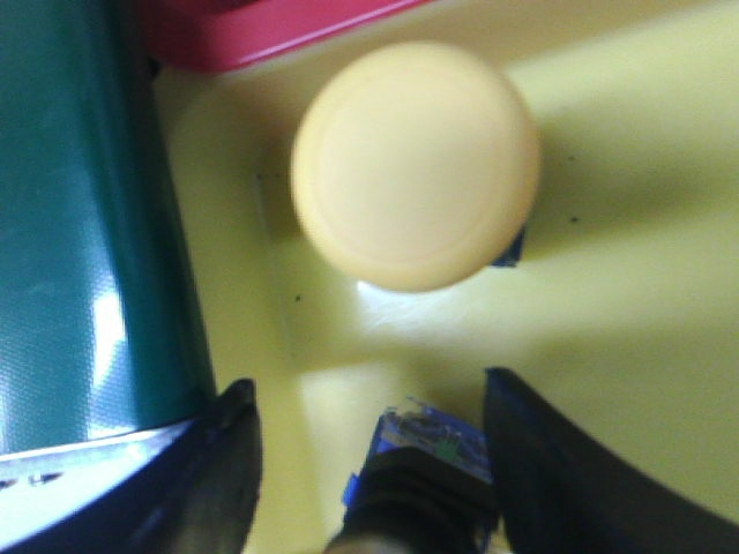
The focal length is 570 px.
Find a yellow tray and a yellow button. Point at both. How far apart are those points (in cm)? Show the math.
Yellow tray: pixel (614, 316), depth ≈ 15.1 cm
Yellow button: pixel (417, 144), depth ≈ 8.6 cm
Offset in the image plane ≈ 6.6 cm
Depth offset = 15.1 - 8.6 = 6.5 cm
Total distance = √(offset in the image plane² + depth offset²) = √(6.6² + 6.5²) = 9.3 cm
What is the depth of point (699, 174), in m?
0.145
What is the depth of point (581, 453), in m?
0.082
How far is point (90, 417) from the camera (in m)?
0.112
